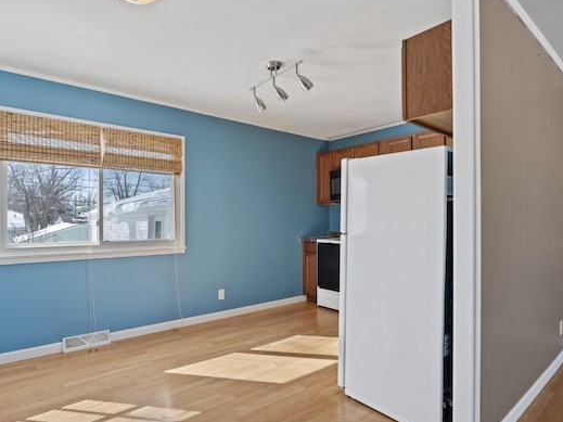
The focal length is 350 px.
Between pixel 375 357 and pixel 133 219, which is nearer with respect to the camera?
pixel 375 357

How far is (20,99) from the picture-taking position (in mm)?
3036

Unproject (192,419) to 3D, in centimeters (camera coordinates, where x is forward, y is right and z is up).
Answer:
(208, -52, -123)

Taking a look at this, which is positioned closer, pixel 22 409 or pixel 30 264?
pixel 22 409

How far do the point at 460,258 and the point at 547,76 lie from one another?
1805mm

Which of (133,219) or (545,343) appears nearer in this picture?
(545,343)

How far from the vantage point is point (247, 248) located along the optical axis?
14.8 feet

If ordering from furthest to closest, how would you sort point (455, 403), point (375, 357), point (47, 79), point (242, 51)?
1. point (47, 79)
2. point (242, 51)
3. point (375, 357)
4. point (455, 403)

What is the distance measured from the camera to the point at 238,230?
14.5ft

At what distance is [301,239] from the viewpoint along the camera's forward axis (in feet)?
16.7

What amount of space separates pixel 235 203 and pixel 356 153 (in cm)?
176

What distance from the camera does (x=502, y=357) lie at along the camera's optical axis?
1852mm

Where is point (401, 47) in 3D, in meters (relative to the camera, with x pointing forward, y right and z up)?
(2.29, 0.78, 1.06)

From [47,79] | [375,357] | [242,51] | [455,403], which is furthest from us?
[47,79]

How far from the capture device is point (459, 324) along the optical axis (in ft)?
5.36

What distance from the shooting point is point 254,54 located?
2.67 m

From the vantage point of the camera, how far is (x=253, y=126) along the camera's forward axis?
181 inches

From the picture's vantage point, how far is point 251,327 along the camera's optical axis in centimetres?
385

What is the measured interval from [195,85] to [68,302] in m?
2.26

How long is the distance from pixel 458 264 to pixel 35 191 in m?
3.35

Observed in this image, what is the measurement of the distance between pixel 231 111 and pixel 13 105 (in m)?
1.97

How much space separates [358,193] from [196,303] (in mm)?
2532

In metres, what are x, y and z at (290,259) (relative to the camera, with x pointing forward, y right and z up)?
(4.95, 0.13, -0.68)
